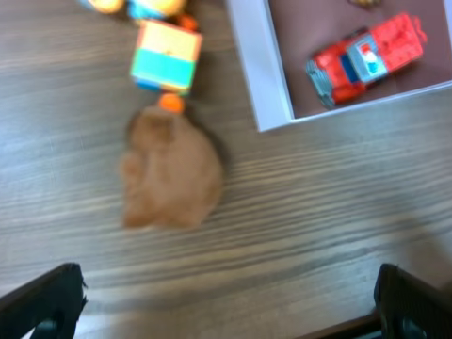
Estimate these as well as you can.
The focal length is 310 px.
the little red toy at column 359, row 60 horizontal side vs hand: right
fingertip-to-brown plush distance (mm): 172
TCP to the little red toy at column 359, row 60 along tool axis (mm): 231
